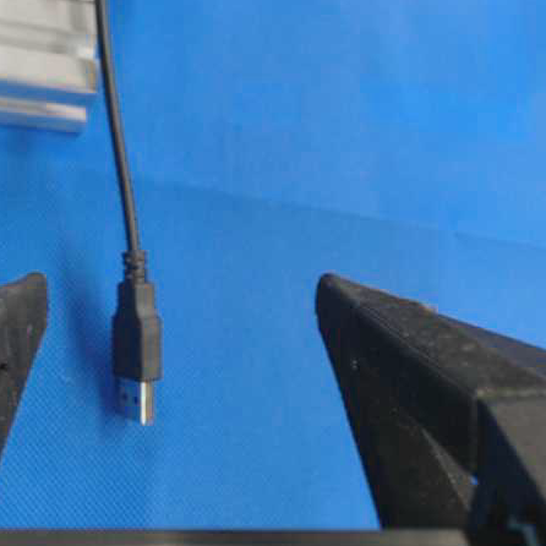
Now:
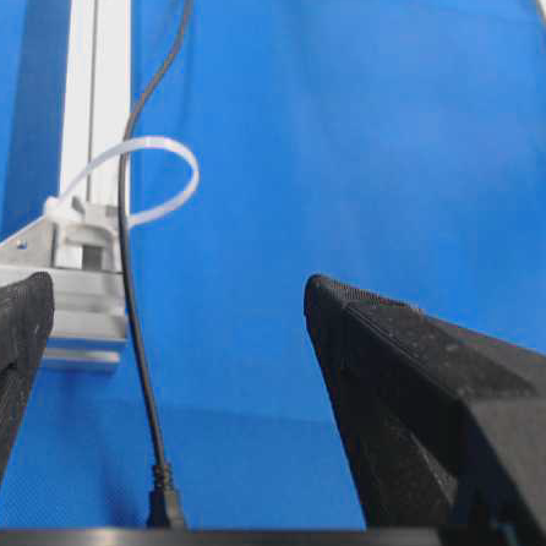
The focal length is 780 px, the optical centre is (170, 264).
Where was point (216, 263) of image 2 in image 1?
[216, 3]
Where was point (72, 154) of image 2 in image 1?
out of view
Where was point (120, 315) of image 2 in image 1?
[90, 59]
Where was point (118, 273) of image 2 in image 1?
[88, 4]
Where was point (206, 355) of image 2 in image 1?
[196, 120]
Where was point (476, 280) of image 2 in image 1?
[528, 52]
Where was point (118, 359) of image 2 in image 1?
[85, 117]
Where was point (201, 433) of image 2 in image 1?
[184, 216]
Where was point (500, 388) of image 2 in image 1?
on the gripper
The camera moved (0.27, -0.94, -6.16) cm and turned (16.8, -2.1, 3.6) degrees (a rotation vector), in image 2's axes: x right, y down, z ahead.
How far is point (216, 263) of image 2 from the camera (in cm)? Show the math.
In image 1: (216, 3)
Lens distortion: small
Without the rotation = (216, 3) rotated by (-16.8, 2.1, -3.6) degrees = (233, 237)
Parallax in y = 237 - 263 = -26 px
Pixels from centre = 237 - 264 = -27 px
Depth = (focal length × move down - pixels from centre × move ahead) / parallax = (780 × (-0.94) - (-27) × (-6.16)) / (-26) = (-733.2 - 166.32) / (-26) = -899.52 / (-26) = 34.6 cm
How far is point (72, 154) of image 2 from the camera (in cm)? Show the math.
In image 1: out of view, so can't triangulate
Depth by eye ≈ 33.2 cm
